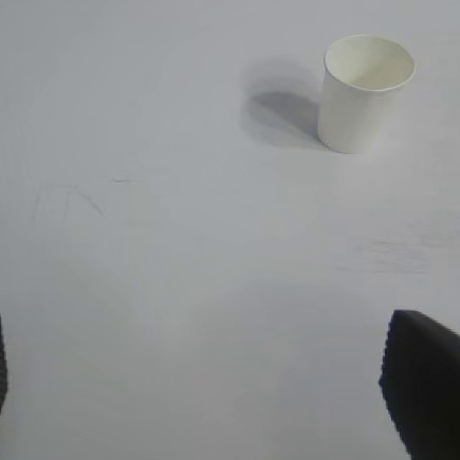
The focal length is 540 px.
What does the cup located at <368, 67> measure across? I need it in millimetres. 66 mm
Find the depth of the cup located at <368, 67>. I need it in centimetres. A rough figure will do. 50 cm
